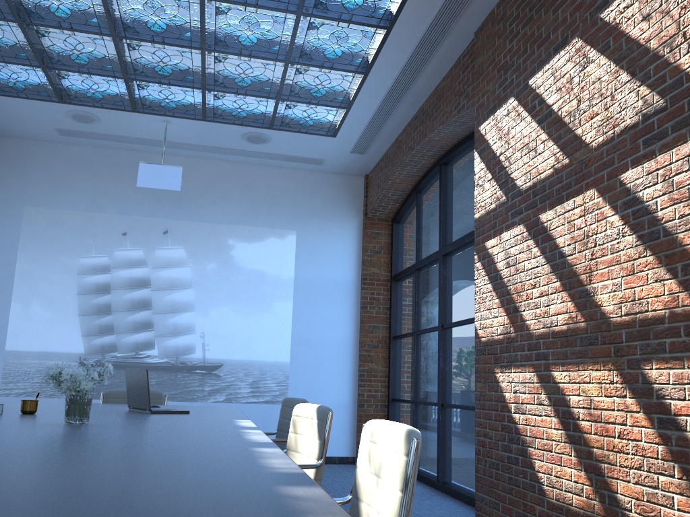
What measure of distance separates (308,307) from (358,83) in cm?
323

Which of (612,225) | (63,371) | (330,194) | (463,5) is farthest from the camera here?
(330,194)

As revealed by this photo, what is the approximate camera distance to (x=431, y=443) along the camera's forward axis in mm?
6626

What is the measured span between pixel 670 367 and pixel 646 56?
151cm

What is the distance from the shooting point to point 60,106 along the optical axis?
6680 mm

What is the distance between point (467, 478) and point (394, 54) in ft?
13.1

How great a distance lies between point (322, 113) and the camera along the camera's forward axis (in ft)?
21.9

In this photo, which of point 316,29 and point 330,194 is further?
point 330,194

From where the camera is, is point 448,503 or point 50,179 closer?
point 448,503

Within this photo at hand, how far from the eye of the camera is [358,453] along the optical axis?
81.9 inches

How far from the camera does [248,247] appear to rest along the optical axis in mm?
8071

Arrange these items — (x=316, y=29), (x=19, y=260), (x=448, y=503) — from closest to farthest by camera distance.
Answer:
(x=316, y=29), (x=448, y=503), (x=19, y=260)

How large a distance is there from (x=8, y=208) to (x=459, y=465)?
6212mm

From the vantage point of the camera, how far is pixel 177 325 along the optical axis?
7706 mm

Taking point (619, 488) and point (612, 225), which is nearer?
point (619, 488)

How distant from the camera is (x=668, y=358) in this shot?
8.66ft

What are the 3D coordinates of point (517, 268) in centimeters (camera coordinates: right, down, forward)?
(116, -9, 403)

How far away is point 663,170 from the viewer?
108 inches

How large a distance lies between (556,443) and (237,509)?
9.24 ft

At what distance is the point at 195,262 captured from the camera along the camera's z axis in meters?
7.88

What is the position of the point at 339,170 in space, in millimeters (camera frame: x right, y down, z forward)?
(-81, -1571, 8393)

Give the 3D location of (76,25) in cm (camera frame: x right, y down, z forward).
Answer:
(-232, -222, 516)

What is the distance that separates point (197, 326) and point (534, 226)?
5.10 metres
